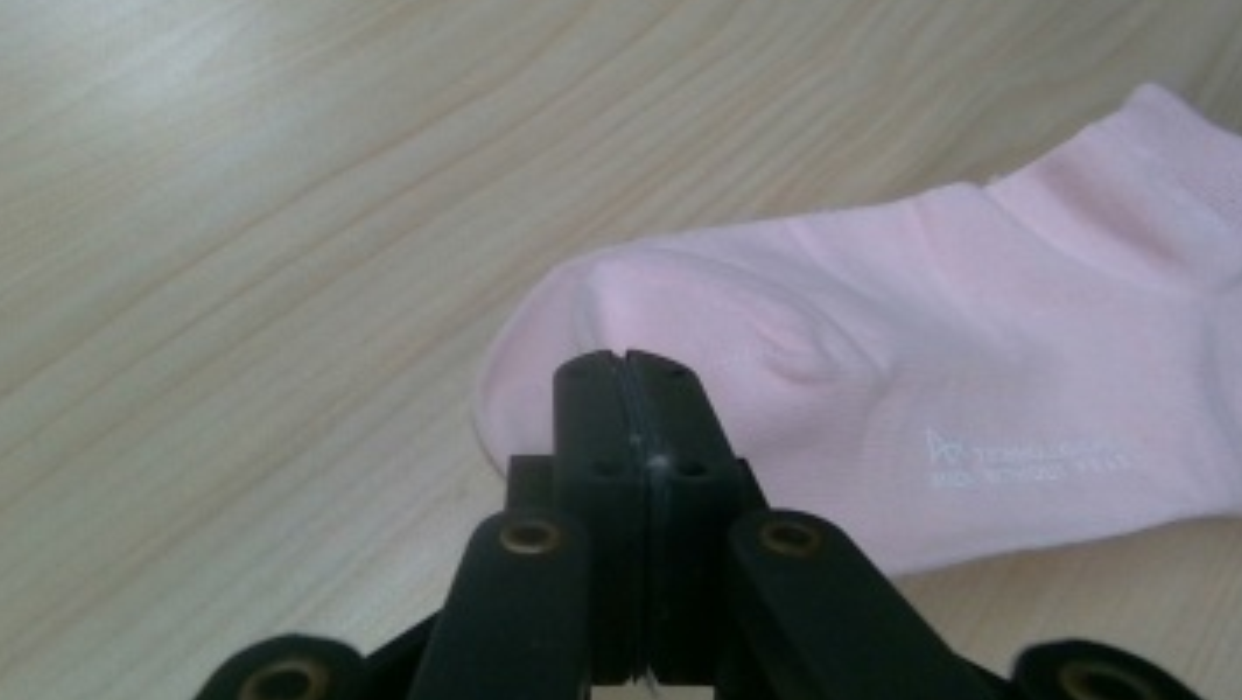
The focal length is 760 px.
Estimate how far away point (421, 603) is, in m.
0.148
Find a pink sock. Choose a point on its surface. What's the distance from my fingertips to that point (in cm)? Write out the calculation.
Where the fingertips would meet: at (610, 418), depth ≈ 11.4 cm
Pink sock: at (984, 358), depth ≈ 16.4 cm
Forward = object depth − fingertip depth = 16.4 − 11.4 = 5.0 cm
Right of the fingertips ≈ 8.6 cm
Down from the fingertips ≈ -1.0 cm
Straight-line distance = √(forward² + right² + down²) = √(5.0² + 8.6² + (-1.0)²) = 10.0 cm
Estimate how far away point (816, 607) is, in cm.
6.2
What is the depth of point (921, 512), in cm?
15.6
